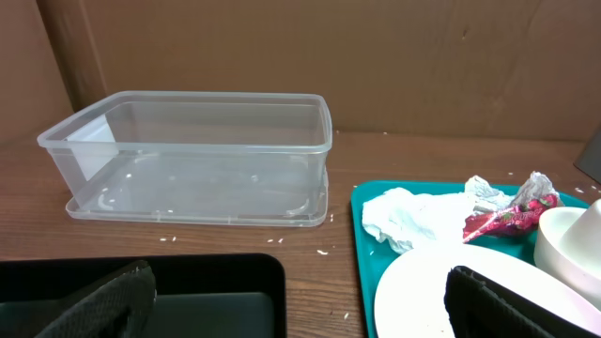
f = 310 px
To tap the red wrapper on the edge nearest to the gripper, which edge should the gripper aim for, left or right as seen by the camera?
left
Suppose the picture is rotated 180 degrees. Which side of the gripper would the red wrapper then be on, right or left?
left
If the camera had to face away from the round white ceramic bowl at pixel column 558, row 219, which way would it rotate, right or left?
left
